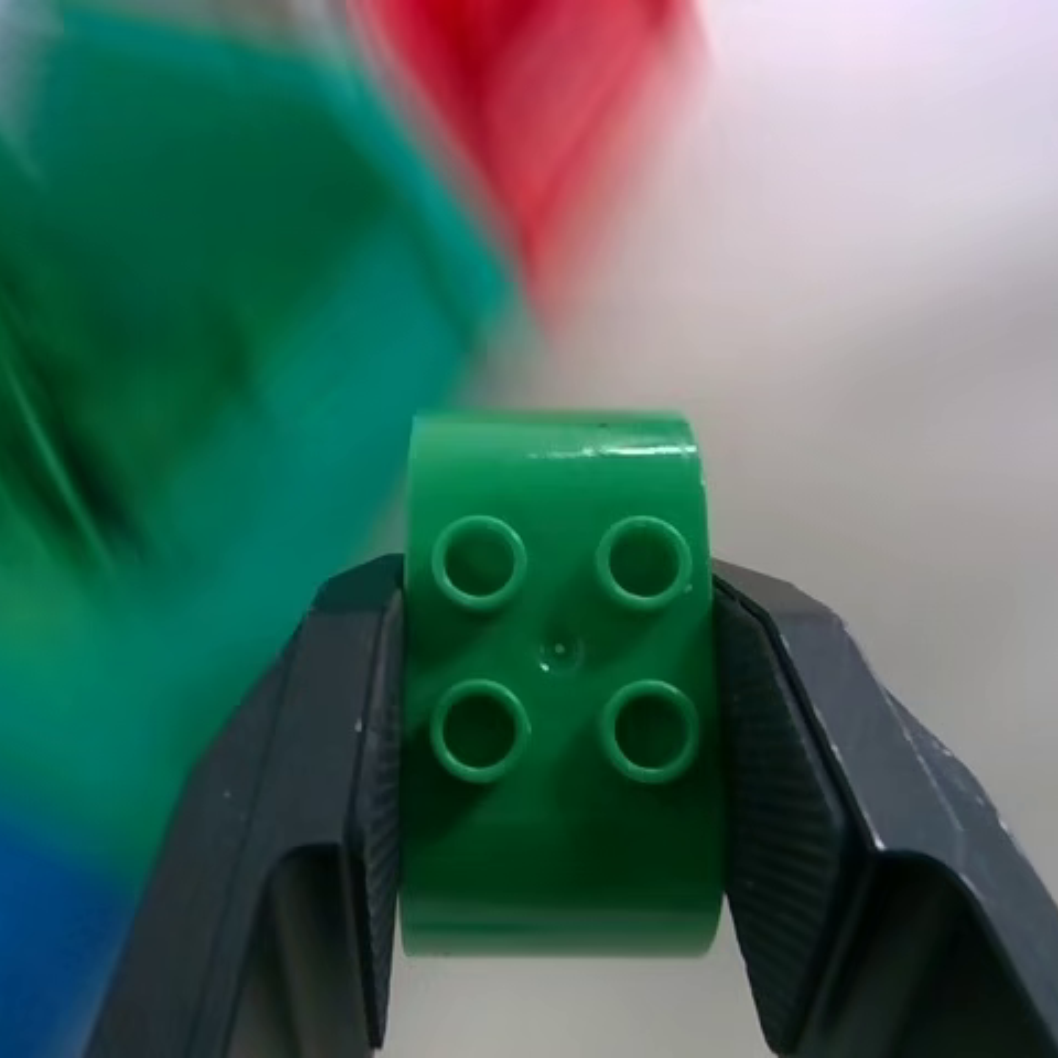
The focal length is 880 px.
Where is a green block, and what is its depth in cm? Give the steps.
Location: (563, 732)
Edges: (562, 415), (562, 953)
Size in the image = 953 - 415 = 538 px
Physical size ≈ 5.2 cm
Depth = focal length * physical size / size in the image = 880 * 5.2 / 538 = 8.5 cm
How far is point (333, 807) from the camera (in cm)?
5.9
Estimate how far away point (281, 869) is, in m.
0.057
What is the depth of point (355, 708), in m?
0.066
